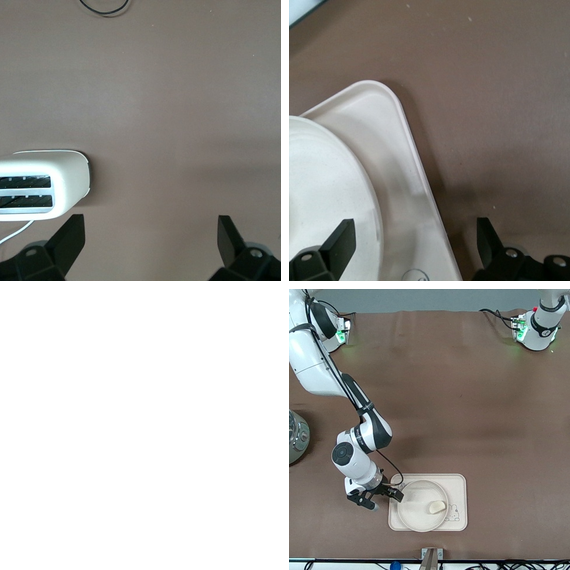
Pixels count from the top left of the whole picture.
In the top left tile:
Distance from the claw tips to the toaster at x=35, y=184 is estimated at 18 in.
